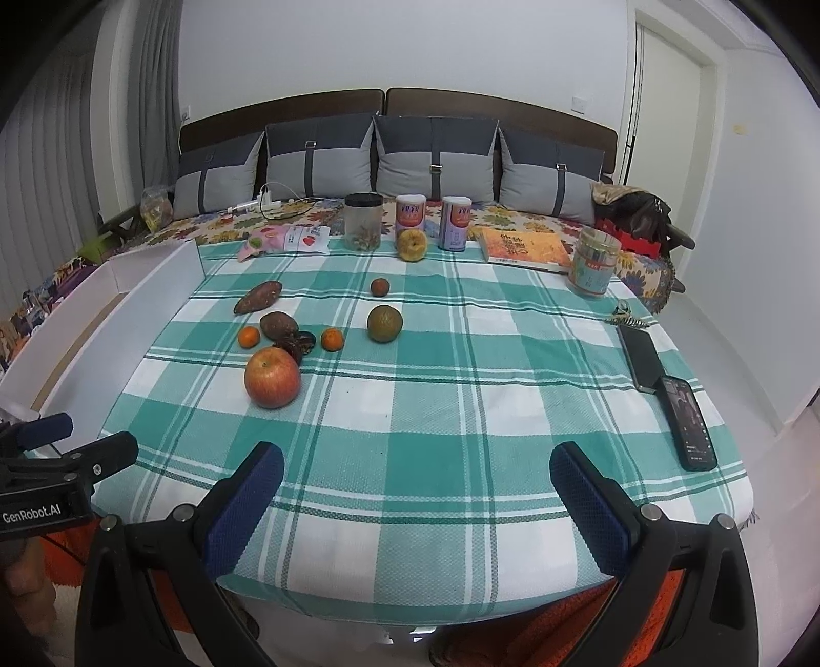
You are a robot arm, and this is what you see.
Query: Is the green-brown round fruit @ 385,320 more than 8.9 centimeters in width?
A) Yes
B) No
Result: B) No
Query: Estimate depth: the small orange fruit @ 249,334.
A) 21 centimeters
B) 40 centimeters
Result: B) 40 centimeters
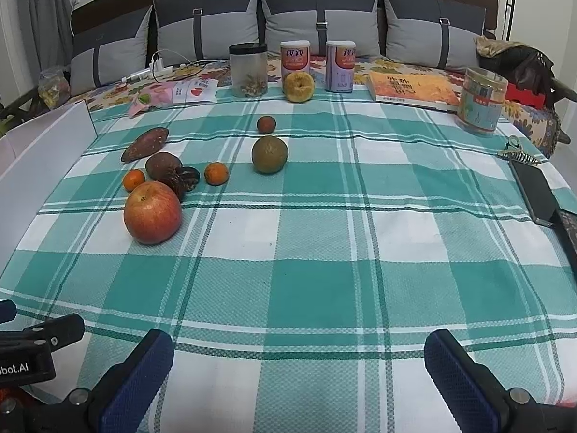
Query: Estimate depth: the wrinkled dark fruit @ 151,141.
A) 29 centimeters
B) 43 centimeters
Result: B) 43 centimeters
